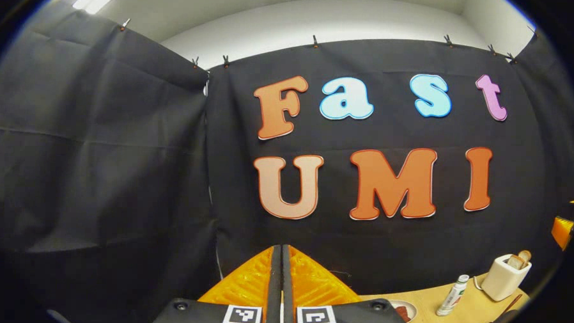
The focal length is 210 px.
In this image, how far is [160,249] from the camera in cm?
65.7

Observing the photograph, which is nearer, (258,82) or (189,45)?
(258,82)

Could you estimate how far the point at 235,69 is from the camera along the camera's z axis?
3.742 ft

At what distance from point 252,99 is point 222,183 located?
538 millimetres

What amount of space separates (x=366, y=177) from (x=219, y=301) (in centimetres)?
76.3

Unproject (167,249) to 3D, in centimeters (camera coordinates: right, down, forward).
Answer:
(-50.9, 42.9, 69.1)

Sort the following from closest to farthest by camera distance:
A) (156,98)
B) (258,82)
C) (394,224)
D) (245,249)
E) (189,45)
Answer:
(394,224) → (156,98) → (245,249) → (258,82) → (189,45)

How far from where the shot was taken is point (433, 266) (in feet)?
1.884

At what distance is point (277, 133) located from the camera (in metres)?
0.951

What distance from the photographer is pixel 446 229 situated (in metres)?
0.588

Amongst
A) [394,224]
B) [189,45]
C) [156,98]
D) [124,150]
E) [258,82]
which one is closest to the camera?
[124,150]

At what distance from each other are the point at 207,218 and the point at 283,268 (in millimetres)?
1003

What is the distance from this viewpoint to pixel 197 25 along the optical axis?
1515 mm

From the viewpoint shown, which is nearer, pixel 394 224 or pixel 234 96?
pixel 394 224

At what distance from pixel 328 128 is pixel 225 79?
757 millimetres

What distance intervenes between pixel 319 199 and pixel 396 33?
116.3 cm

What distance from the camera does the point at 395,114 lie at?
74.4cm

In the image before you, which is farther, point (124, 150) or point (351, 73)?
point (351, 73)

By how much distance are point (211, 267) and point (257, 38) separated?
1689 mm

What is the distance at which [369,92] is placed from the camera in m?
0.802

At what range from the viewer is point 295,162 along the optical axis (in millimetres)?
887

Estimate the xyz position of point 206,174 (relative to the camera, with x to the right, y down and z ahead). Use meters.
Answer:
(-0.436, 0.078, 1.051)

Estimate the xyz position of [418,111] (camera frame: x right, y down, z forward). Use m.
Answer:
(0.549, -0.236, 0.705)
